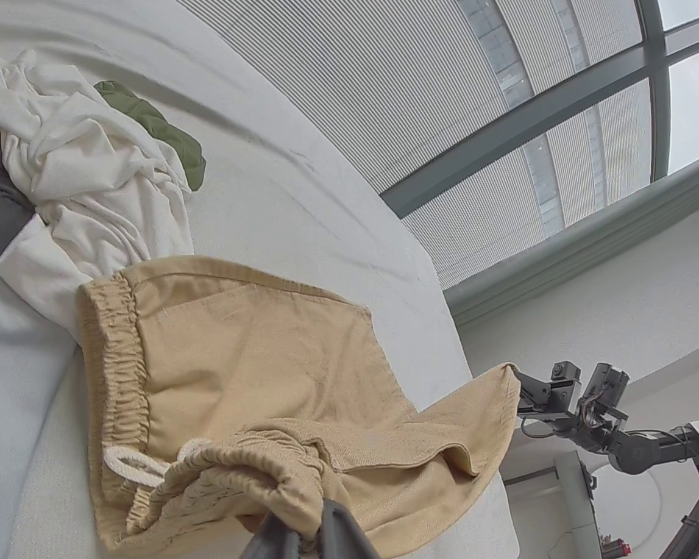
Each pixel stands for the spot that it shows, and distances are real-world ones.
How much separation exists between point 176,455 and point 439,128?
156.2 cm

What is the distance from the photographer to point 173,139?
30.2 centimetres

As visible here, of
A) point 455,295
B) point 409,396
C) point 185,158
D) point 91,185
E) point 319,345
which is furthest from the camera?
point 455,295

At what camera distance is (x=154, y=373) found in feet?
0.530

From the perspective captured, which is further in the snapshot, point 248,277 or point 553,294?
point 553,294

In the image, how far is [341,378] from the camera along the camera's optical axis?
1.308 feet

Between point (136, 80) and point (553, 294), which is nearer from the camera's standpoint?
point (136, 80)

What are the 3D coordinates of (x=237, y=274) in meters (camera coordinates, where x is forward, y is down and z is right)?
(0.293, -0.007, -0.107)

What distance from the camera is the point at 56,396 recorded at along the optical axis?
0.132 meters

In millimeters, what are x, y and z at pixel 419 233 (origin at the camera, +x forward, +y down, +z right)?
(1698, -246, 371)

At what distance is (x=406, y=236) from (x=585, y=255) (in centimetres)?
126.9

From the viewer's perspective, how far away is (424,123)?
1367mm

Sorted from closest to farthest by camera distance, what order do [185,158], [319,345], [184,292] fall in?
1. [184,292]
2. [185,158]
3. [319,345]

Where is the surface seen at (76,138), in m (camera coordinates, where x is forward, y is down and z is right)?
(0.170, -0.111, -0.187)

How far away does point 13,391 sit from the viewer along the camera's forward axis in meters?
0.106

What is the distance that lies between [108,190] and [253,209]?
0.261m

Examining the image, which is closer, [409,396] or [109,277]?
[109,277]

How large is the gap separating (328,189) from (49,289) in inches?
26.78

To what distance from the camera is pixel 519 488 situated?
1956 mm

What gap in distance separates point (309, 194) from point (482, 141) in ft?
3.682

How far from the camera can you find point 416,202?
1524 mm

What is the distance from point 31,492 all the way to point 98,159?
8.62 inches

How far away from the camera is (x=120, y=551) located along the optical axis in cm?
11.0
